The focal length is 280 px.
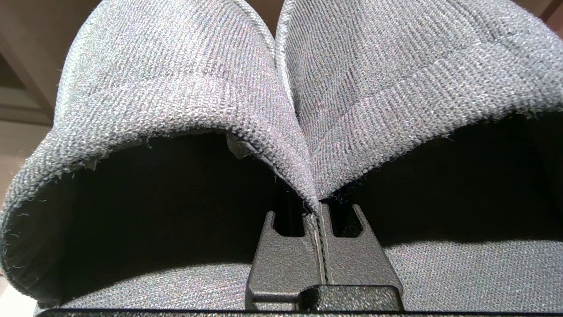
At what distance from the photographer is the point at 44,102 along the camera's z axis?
82.8 centimetres

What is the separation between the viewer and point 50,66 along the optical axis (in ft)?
2.635

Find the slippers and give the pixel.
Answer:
(282, 88)

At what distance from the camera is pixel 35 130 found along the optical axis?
879 millimetres
